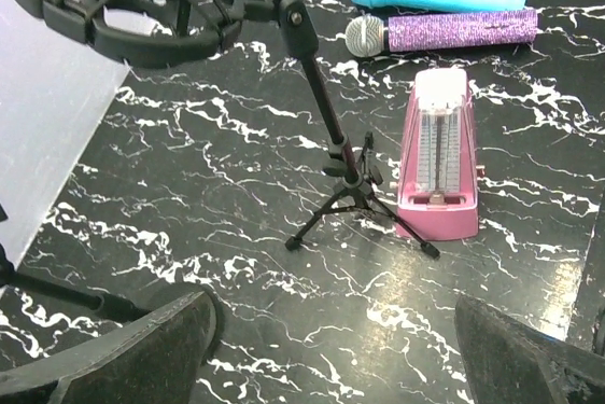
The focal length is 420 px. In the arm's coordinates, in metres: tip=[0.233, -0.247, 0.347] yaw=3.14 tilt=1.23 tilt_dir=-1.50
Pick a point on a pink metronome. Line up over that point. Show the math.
Pink metronome: pixel (438, 169)
Going straight down, the gripper lands at: (395, 372)
Offset right in the image ≈ 0.055 m
Offset up in the image ≈ 0.166 m
Image right, in the arm's axes = (cos(yaw), sin(yaw)) = (cos(3.14), sin(3.14)) = (-1.000, 0.002)
Image up, in the arm's axes = (-sin(yaw), cos(yaw)) = (-0.002, -1.000)
Move = offset right × image right + offset up × image up = 0.055 × (-1.000, 0.002) + 0.166 × (-0.002, -1.000) = (-0.055, -0.166) m
Goal = tip + move = (0.233, -0.247) + (-0.055, -0.166) = (0.178, -0.413) m
Distance to move = √((-0.055)² + (-0.166)²) = 0.175 m
Already lined up (within 0.02 m)? 0.175 ≥ 0.02, so no
